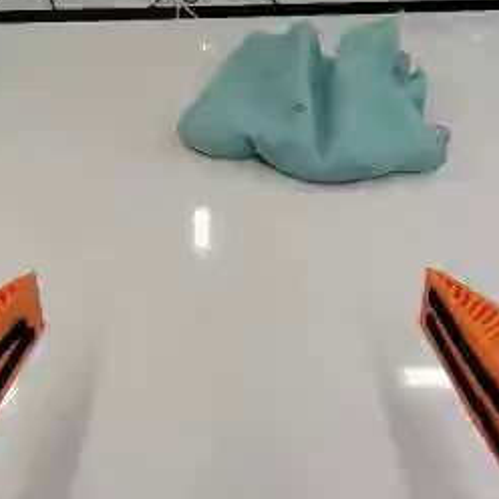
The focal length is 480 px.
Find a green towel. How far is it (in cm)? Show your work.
Position in the image: (316, 103)
Opposite edges: (186, 109), (428, 97)
Size in the image = √((428 - 186)² + (109 - 97)²) = 242 px
True size ≈ 21.7 cm
Distance from the camera = focal length × true size / size in the image = 480 × 21.7 / 242 = 43.0 cm
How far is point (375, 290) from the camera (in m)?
0.286
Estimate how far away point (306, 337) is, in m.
0.261
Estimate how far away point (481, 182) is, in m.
0.366
